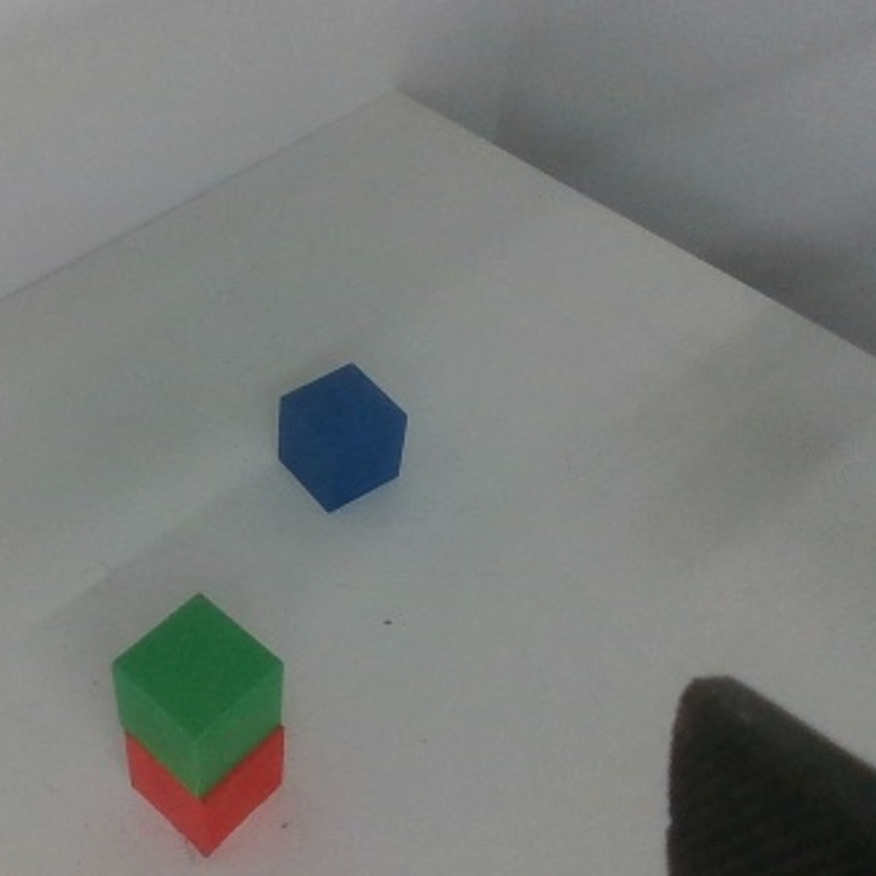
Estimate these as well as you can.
Input: Please work out how wide the green cube located at <196, 679> is. Give it in cm. Answer in JSON.
Output: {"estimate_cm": 6.5}
Input: How far away does the green cube located at <196, 679> sit from the point where this was shot? Give it in cm. Answer in JSON.
Output: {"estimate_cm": 47.7}
Input: The blue cube located at <341, 416> width? Give it in cm. Answer in JSON.
Output: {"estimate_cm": 7.4}
